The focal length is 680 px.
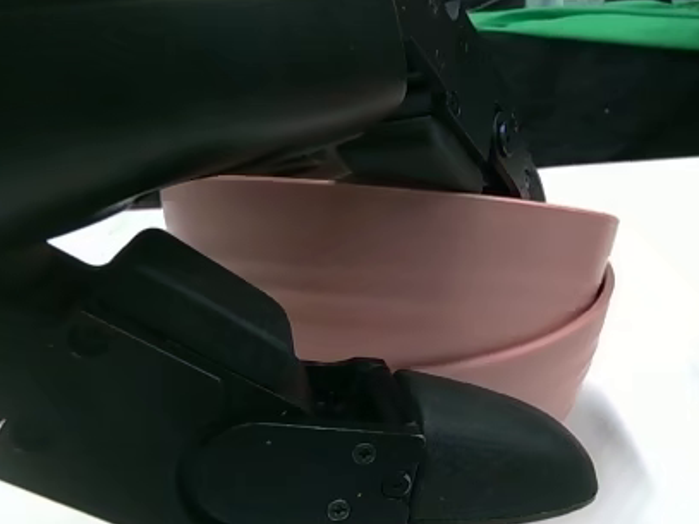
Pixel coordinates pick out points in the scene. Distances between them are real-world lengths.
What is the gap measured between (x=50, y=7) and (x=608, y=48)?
86.4 cm

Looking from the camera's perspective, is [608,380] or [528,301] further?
[608,380]

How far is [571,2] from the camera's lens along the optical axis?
927mm

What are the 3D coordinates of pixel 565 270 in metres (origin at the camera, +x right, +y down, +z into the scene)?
(0.046, 0.002, 0.140)

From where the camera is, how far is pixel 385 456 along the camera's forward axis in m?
0.094

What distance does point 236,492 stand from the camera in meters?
0.092

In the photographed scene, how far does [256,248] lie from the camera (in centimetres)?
12.8

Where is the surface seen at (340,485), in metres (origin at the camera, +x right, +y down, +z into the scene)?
(-0.001, 0.031, 0.094)

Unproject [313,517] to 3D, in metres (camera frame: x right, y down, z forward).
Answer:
(-0.005, 0.036, 0.096)

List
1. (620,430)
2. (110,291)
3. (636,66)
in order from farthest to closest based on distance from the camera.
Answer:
(636,66), (620,430), (110,291)

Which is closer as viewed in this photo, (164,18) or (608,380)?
(164,18)

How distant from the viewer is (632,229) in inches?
15.42

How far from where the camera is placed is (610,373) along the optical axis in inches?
9.62

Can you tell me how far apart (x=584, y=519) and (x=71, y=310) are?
0.482ft

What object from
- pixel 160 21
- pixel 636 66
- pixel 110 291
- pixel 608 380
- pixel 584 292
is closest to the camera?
pixel 160 21

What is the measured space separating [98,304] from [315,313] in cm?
5.2

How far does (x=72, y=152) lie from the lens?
0.210ft

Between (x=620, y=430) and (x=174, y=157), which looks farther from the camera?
(x=620, y=430)

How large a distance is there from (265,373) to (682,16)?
962 millimetres

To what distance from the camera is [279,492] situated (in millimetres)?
93

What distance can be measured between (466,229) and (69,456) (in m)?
0.074

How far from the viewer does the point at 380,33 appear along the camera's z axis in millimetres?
83

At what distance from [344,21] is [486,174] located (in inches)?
2.42
